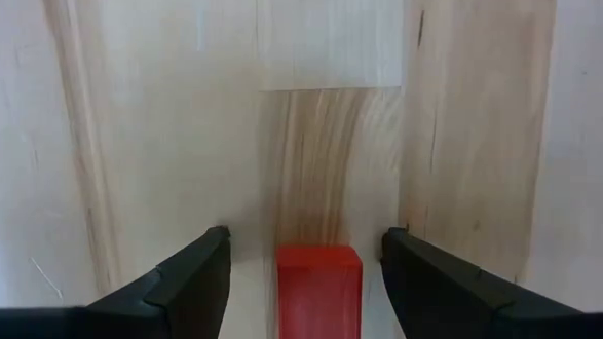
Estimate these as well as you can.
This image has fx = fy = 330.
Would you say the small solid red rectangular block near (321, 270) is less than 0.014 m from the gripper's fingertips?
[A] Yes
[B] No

B

